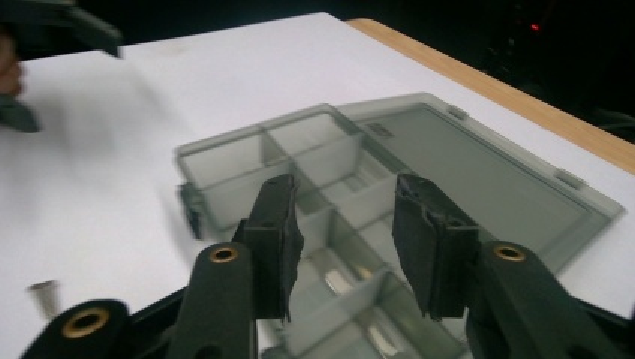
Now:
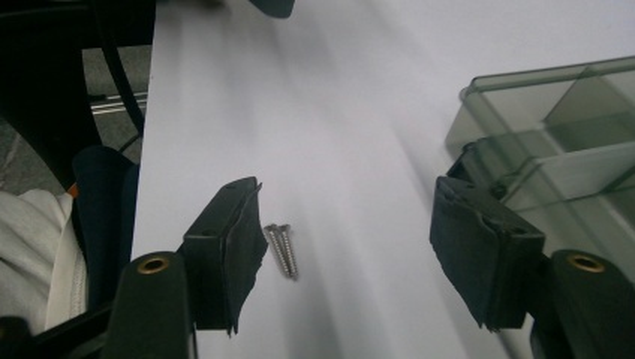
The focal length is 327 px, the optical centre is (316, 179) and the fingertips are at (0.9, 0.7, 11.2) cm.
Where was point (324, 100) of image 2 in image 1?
[100, 178]
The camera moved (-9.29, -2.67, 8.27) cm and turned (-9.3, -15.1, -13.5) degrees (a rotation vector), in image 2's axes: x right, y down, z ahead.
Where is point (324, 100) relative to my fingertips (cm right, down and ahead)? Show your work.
Match in image 1: (100, 178)
Lens distortion: small
Corrected for the turn = (100, 178) rotated by (9.3, 15.1, 13.5) degrees = (215, 92)
Parallax in x = 215 − 324 = -109 px
Pixels from centre = 215 − 316 = -101 px
Depth = (focal length × move right − pixels from centre × move ahead) / parallax = (327 × (-9.29) − (-101) × 8.27) / (-109) = (-3037.83 − (-835.27)) / (-109) = -2202.56 / (-109) = 20.2 cm
Right of the camera = (x − centre x) × depth / focal length = (324 − 316) × 20.2 / 327 = 0.5 cm
Down from the camera = (y − centre y) × depth / focal length = (100 − 179) × 20.2 / 327 = -4.9 cm
From the fingertips = (right, down, depth) − fingertips = (0.5, -4.9, 20.2) − (0.9, 0.7, 11.2) = (-0.4, -5.6, 9.0) cm
If I closed now, would that point be between the fingertips? no
